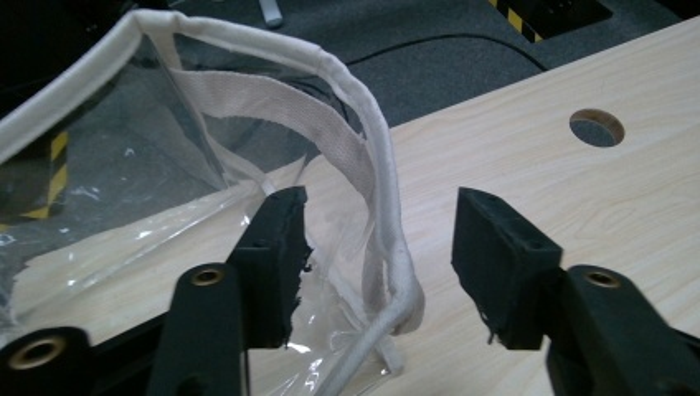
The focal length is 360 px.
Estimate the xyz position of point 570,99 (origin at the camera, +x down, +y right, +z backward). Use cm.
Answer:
(-10.4, 23.1, -37.4)

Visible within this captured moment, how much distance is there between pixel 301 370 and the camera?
25.9 centimetres

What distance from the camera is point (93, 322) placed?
0.287m

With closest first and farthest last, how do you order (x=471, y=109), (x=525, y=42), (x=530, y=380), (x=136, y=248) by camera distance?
(x=530, y=380) < (x=136, y=248) < (x=471, y=109) < (x=525, y=42)

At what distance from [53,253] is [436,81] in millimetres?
1214

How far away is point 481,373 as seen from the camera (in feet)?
0.824

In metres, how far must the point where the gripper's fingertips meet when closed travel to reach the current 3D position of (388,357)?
0.170

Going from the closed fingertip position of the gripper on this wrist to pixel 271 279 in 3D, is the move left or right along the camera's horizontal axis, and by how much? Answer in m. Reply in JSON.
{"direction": "left", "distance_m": 0.026}

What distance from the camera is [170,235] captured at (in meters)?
0.323

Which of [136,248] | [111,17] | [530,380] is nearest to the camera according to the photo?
[530,380]

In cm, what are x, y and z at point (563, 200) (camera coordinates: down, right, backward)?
(0.2, 18.9, -31.5)

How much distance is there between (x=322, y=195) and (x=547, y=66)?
4.135 ft

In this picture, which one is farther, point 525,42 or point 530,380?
point 525,42

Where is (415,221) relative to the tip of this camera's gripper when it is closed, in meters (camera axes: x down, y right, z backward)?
(0.013, 0.047, -0.201)

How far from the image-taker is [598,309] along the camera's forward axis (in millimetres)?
61

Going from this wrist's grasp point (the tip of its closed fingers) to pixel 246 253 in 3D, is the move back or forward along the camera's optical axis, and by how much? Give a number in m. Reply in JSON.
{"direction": "back", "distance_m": 0.040}

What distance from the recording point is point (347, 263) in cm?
29.8

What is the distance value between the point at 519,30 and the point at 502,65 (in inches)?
8.36

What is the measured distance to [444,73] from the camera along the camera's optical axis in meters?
1.297

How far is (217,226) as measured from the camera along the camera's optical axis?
32.4 cm

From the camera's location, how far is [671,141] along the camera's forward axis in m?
0.340

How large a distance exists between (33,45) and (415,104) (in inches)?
48.38

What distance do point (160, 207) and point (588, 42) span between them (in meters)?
1.512

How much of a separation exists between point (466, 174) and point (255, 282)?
294mm

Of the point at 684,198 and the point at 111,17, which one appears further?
the point at 111,17

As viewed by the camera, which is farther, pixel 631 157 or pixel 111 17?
pixel 111 17

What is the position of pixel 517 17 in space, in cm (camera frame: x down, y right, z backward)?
(-70.4, 65.1, -138.2)
